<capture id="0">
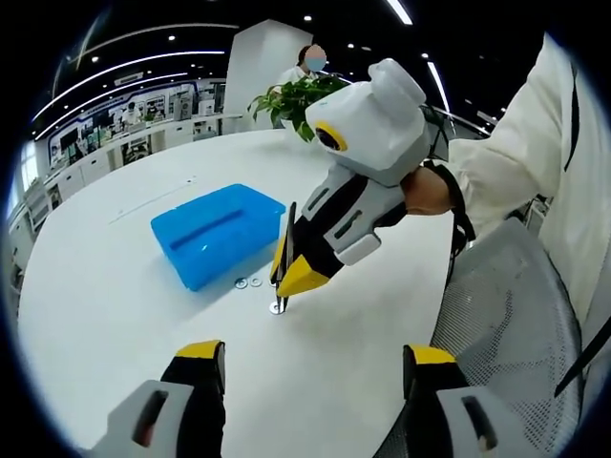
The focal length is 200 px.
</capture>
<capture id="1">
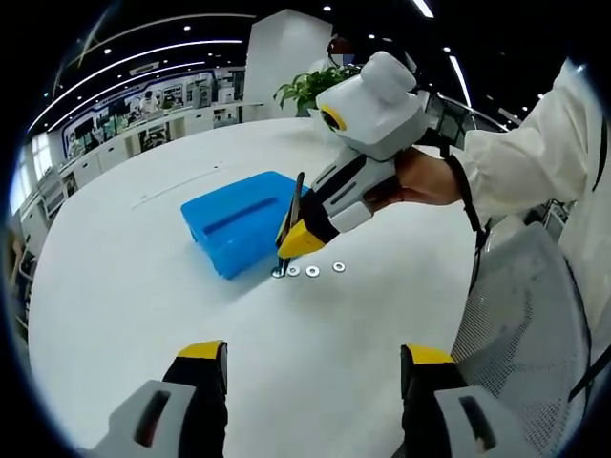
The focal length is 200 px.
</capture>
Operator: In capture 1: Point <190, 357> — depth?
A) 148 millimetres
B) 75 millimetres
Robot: B)
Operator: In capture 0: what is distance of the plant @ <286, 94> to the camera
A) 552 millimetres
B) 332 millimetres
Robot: A)
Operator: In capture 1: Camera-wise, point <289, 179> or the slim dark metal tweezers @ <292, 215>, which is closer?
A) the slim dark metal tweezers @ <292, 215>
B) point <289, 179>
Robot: A)
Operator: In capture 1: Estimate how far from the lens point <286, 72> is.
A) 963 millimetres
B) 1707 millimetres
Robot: B)
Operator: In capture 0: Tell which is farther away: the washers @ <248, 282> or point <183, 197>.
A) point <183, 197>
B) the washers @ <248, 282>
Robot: A)
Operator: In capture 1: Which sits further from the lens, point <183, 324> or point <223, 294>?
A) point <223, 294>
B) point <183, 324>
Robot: A)
